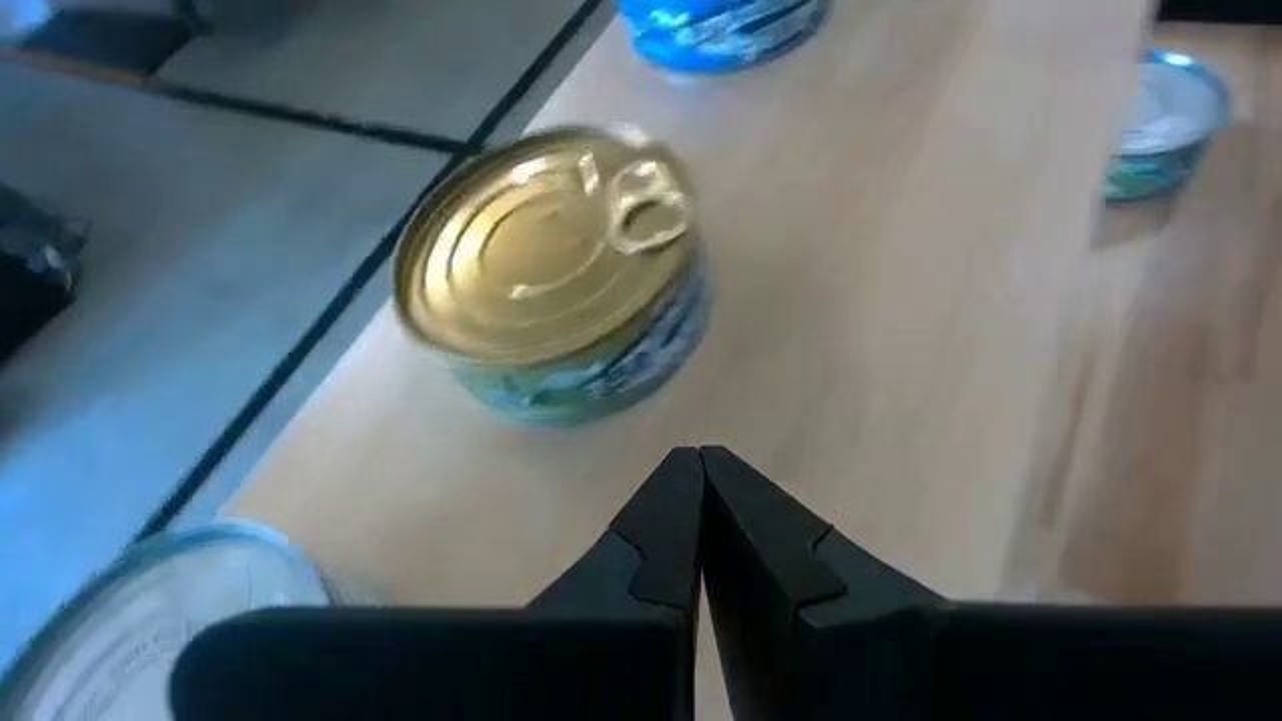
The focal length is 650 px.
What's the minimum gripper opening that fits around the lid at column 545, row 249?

8.4 cm

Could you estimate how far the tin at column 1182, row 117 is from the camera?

31.9 cm

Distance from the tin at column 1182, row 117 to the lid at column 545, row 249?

34.1 cm

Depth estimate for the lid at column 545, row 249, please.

17.4 cm

